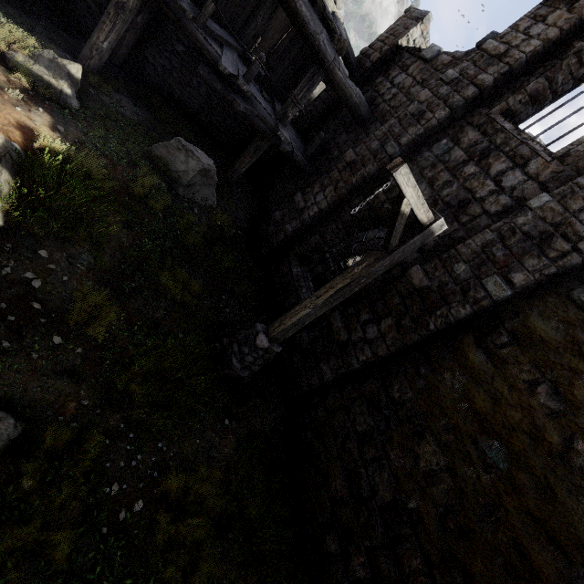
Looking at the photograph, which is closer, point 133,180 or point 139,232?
point 139,232

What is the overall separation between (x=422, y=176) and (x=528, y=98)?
2597 millimetres

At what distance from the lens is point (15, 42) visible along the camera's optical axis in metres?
5.30

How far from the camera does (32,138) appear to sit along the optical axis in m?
4.64

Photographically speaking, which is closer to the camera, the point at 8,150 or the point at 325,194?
the point at 8,150

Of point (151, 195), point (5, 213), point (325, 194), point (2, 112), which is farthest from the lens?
point (325, 194)

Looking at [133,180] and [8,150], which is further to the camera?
[133,180]

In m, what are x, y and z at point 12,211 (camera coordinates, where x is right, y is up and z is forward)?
(-3.60, 1.04, 3.76)

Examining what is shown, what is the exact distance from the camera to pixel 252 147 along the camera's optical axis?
366 inches

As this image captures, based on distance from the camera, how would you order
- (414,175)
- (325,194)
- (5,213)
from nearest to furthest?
(5,213)
(414,175)
(325,194)

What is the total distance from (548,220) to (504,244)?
712 millimetres

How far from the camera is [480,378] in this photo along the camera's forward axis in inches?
193

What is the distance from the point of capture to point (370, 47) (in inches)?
417

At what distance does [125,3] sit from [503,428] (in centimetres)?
1091

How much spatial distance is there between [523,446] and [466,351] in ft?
5.04

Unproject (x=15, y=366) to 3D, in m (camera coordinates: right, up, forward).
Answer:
(-3.38, -0.91, 3.58)

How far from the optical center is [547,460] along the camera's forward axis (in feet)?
13.3

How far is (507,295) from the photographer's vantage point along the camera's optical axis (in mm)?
4891

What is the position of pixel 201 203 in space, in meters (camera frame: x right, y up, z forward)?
(-2.47, 2.39, 7.93)

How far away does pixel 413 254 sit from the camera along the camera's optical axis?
654cm

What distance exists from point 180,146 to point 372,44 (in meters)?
8.56

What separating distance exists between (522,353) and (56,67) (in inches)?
385

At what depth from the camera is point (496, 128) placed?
21.3 feet
